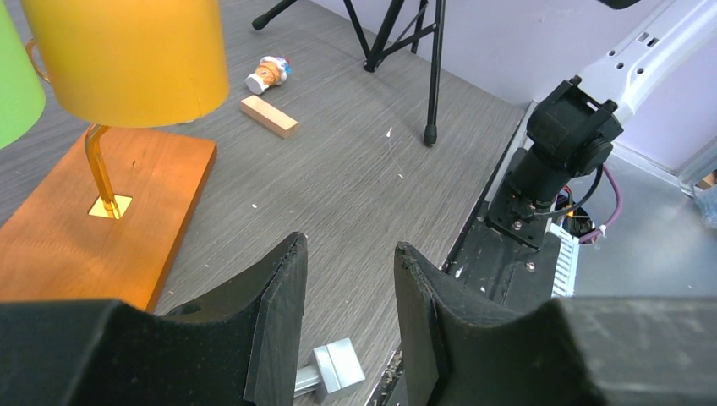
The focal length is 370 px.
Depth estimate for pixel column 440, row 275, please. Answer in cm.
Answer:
Depth: 10.1 cm.
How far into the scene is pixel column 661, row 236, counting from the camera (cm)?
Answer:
It's 51.8 cm away.
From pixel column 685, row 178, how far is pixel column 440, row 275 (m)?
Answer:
Around 0.792 m, point to point.
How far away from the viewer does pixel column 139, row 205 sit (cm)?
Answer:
It's about 31.5 cm away.
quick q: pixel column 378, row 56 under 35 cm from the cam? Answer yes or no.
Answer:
no
